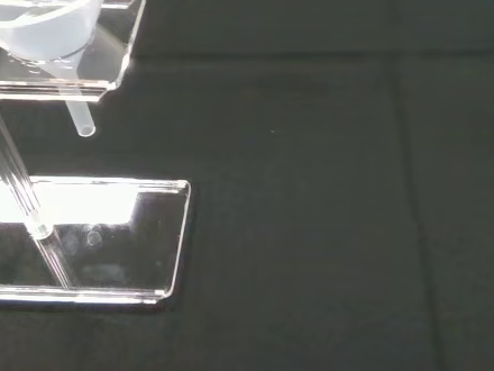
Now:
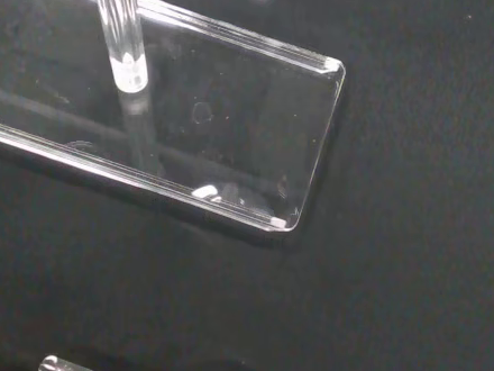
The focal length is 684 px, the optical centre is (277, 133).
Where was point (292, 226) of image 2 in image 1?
[169, 291]
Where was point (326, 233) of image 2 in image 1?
[195, 291]
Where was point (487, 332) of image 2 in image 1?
[318, 322]
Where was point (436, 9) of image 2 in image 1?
[247, 132]
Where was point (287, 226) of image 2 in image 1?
[166, 292]
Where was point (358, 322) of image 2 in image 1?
[227, 341]
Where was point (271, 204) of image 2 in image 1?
[151, 281]
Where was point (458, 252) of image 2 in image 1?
[289, 277]
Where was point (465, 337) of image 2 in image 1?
[303, 330]
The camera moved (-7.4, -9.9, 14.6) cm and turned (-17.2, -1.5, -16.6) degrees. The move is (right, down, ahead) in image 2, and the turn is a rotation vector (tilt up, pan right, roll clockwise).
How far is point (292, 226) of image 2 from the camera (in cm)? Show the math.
Match in image 1: (169, 291)
Lens distortion: small
Without the rotation = (169, 291) rotated by (17.2, 1.5, 16.6) degrees = (178, 51)
Parallax in y = 51 - 226 = -175 px
Pixels from centre = 51 - 133 = -82 px
Depth = (focal length × move down - pixels from centre × move ahead) / parallax = (684 × (-9.9) - (-82) × 14.6) / (-175) = (-6771.6 - (-1197.2)) / (-175) = -5574.4 / (-175) = 31.9 cm
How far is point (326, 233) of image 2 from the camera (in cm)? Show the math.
Match in image 1: (195, 291)
Lens distortion: small
Without the rotation = (195, 291) rotated by (17.2, 1.5, 16.6) degrees = (203, 59)
Parallax in y = 59 - 233 = -174 px
Pixels from centre = 59 - 133 = -74 px
Depth = (focal length × move down - pixels from centre × move ahead) / parallax = (684 × (-9.9) - (-74) × 14.6) / (-174) = (-6771.6 - (-1080.4)) / (-174) = -5691.2 / (-174) = 32.7 cm
